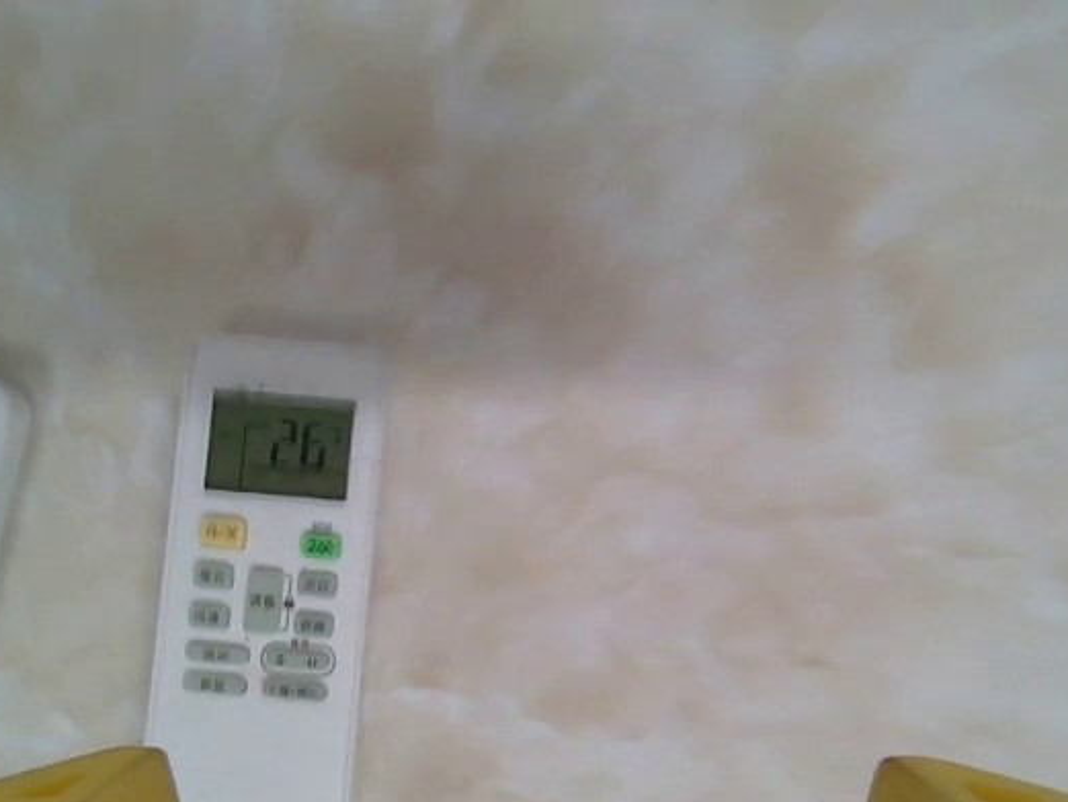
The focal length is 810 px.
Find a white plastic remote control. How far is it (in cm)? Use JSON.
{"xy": [279, 431], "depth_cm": 21.8}
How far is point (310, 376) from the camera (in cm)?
22.1
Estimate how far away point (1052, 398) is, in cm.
24.2
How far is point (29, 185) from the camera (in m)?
0.234
